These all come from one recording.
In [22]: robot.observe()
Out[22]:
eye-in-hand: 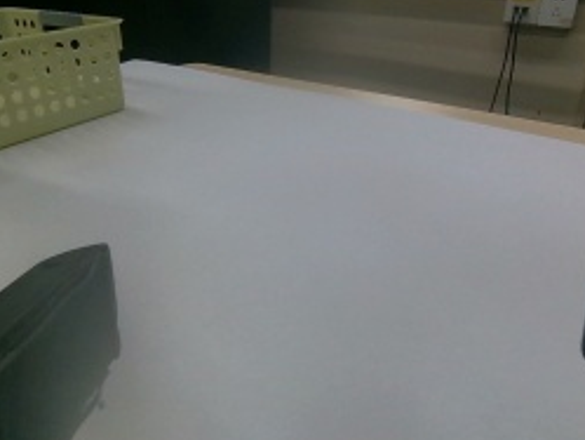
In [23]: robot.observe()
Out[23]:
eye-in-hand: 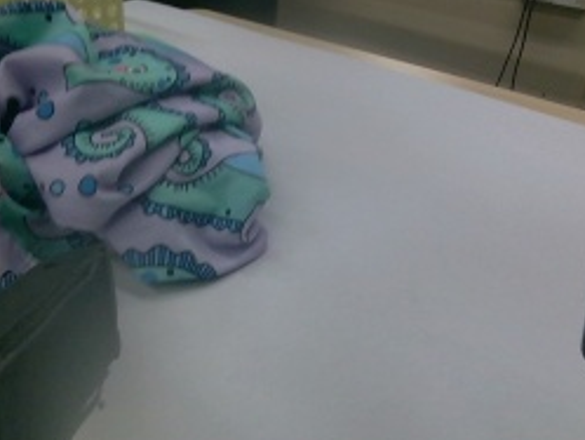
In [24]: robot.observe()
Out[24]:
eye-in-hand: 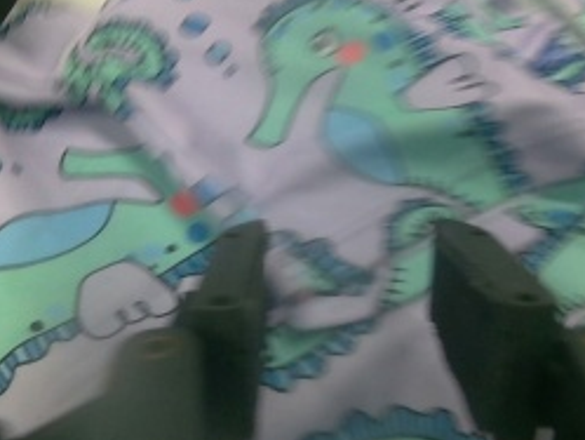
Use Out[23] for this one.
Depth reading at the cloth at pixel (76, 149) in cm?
That's 20.4 cm.

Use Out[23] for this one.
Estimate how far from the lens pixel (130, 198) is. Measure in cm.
Around 20.9 cm.

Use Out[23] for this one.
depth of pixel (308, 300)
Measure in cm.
Roughly 21.3 cm.

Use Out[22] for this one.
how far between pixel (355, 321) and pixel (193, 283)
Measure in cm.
Roughly 8.4 cm.

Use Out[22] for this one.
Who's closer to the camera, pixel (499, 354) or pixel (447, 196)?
Closer: pixel (499, 354)

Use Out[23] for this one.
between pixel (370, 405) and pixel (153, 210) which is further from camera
Pixel (153, 210) is further.

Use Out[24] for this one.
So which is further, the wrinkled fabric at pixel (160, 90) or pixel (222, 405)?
The wrinkled fabric at pixel (160, 90), I'd say.

